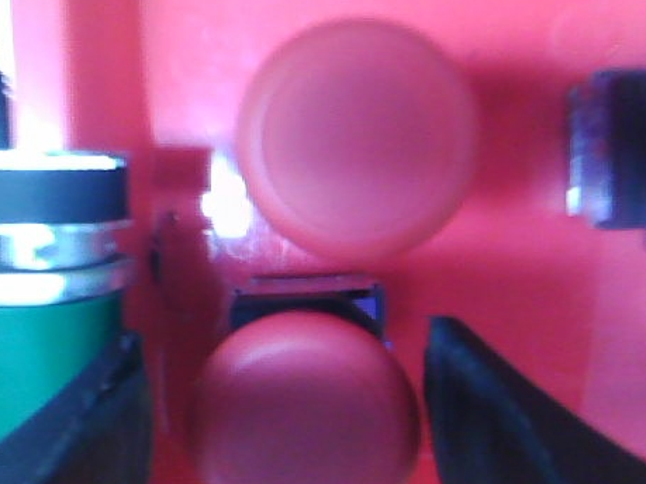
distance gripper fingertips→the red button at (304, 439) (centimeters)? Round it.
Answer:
roughly 1cm
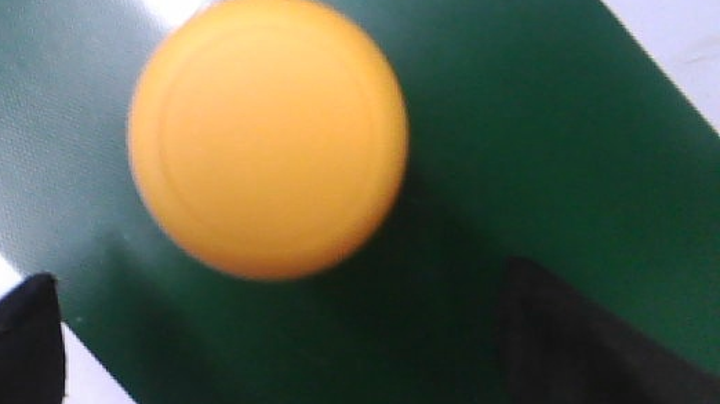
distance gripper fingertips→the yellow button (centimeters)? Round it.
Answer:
roughly 3cm
